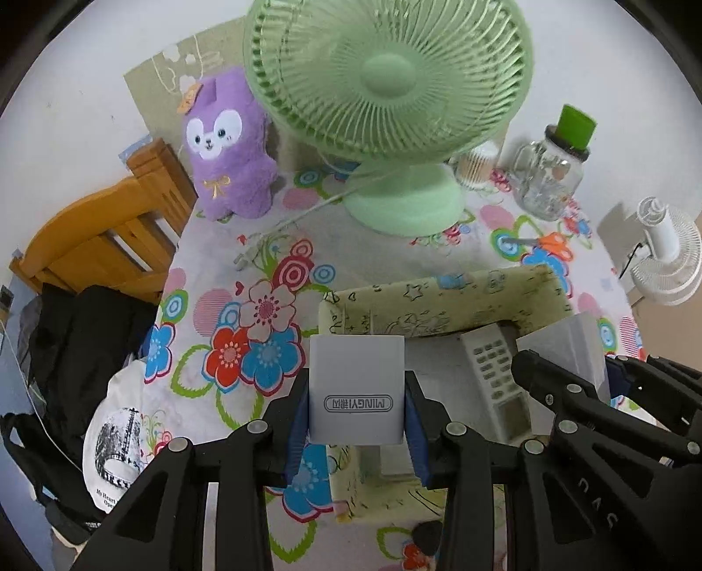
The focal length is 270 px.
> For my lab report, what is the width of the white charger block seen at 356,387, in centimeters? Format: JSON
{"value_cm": 3.7}
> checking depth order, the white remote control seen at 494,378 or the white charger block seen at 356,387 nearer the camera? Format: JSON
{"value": "white charger block"}
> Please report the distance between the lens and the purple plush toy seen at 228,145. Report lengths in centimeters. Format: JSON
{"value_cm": 26.7}
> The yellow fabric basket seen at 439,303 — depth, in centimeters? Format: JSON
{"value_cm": 19.4}
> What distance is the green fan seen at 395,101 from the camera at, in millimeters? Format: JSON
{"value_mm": 141}
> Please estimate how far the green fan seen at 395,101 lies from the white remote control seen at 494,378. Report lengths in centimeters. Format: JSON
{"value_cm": 23.4}
